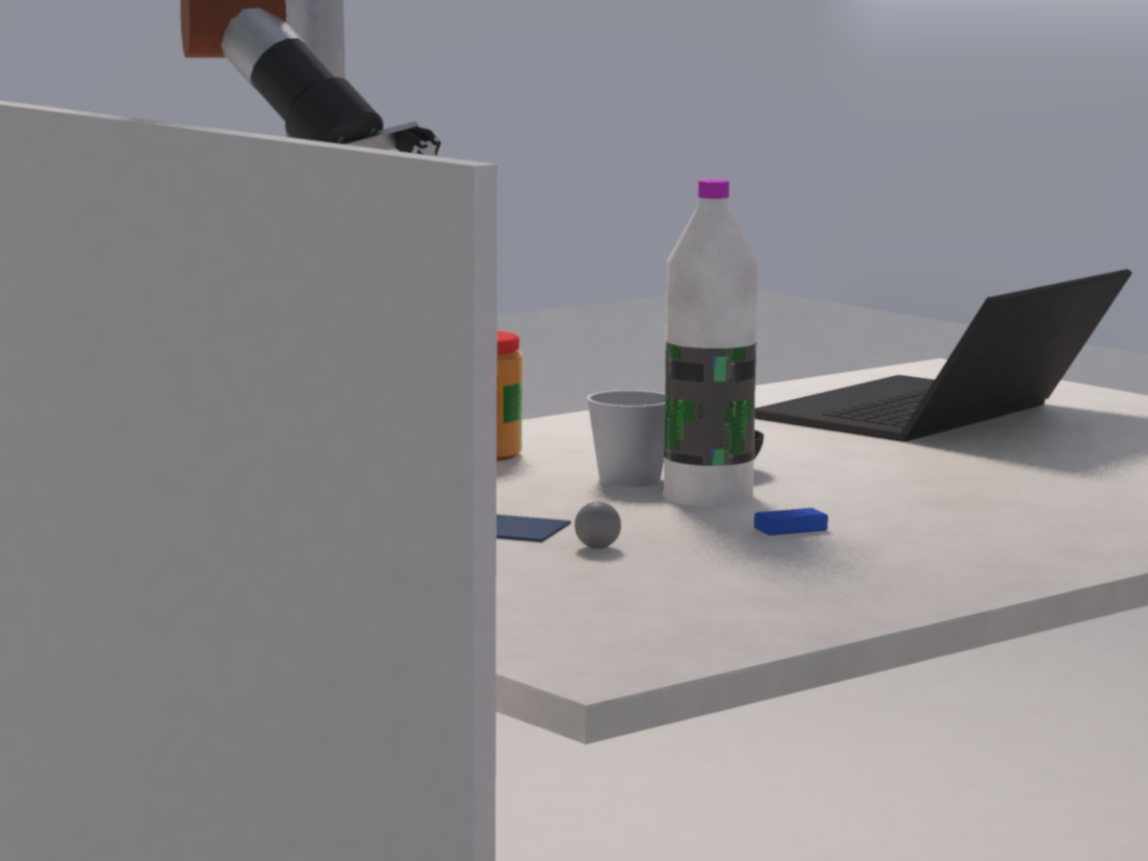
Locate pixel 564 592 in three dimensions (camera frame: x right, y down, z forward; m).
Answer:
(-0.008, 0.137, 2.336)

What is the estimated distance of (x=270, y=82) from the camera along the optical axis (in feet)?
7.497

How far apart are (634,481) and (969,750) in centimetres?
156.7

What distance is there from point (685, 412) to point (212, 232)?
26.74 inches

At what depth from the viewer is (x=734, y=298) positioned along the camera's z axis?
8.640 ft

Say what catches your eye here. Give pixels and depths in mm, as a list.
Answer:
- block (790, 521): 2553 mm
- ball (597, 524): 2469 mm

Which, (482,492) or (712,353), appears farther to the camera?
(712,353)

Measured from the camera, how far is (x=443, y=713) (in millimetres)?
1956

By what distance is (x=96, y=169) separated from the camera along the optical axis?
2239 millimetres

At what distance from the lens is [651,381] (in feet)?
23.889

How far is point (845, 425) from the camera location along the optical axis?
3033mm

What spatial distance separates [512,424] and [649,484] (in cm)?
18.7

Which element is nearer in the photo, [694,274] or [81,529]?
[81,529]

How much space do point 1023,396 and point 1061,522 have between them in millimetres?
557

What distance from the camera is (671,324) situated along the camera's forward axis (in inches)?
104.71

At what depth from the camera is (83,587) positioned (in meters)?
2.336

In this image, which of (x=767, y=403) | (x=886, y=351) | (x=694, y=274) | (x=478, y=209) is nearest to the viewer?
(x=478, y=209)

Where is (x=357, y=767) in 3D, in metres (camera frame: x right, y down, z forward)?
(-0.161, 0.251, 2.049)
